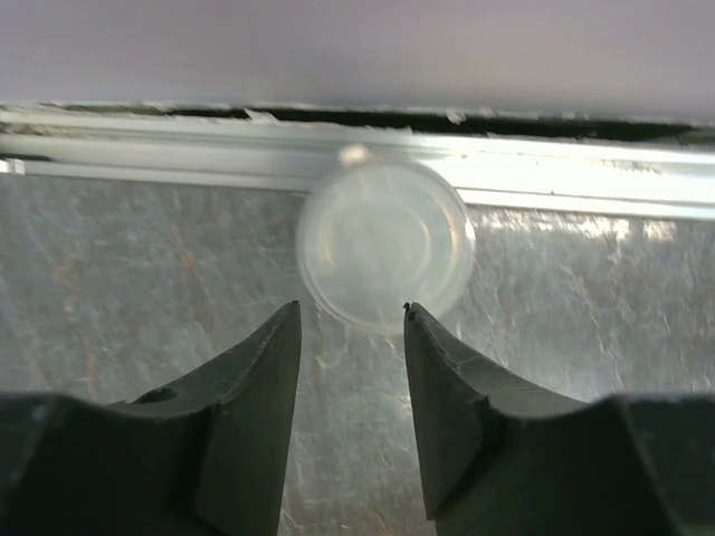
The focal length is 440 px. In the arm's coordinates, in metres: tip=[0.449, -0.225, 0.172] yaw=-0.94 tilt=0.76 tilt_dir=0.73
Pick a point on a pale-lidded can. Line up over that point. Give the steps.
Pale-lidded can: pixel (383, 242)
Spot straight below the gripper: (356, 308)
Error right in the image ≈ 0.010 m
Error up in the image ≈ 0.025 m
Image right, in the arm's axes = (cos(yaw), sin(yaw)) = (cos(-0.94), sin(-0.94)) = (0.590, -0.808)
Image up, in the arm's axes = (-sin(yaw), cos(yaw)) = (0.808, 0.590)
Move = error right × image right + error up × image up = 0.010 × (0.590, -0.808) + 0.025 × (0.808, 0.590) = (0.026, 0.007) m
New position = tip + move = (0.449, -0.225) + (0.026, 0.007) = (0.475, -0.218) m
Distance to move = √(0.026² + 0.007²) = 0.027 m
Lined up to begin with (within 0.02 m)? 0.027 ≥ 0.02, so no
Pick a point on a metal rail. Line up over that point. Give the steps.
Metal rail: pixel (559, 168)
Spot straight below the gripper: (356, 308)
Error right in the image ≈ 0.139 m
Error up in the image ≈ 0.071 m
Image right, in the arm's axes = (cos(yaw), sin(yaw)) = (cos(-0.94), sin(-0.94)) = (0.590, -0.808)
Image up, in the arm's axes = (-sin(yaw), cos(yaw)) = (0.808, 0.590)
Move = error right × image right + error up × image up = 0.139 × (0.590, -0.808) + 0.071 × (0.808, 0.590) = (0.139, -0.070) m
New position = tip + move = (0.449, -0.225) + (0.139, -0.070) = (0.588, -0.295) m
Distance to move = √(0.139² + (-0.070)²) = 0.156 m
Lined up to begin with (within 0.02 m)? 0.156 ≥ 0.02, so no
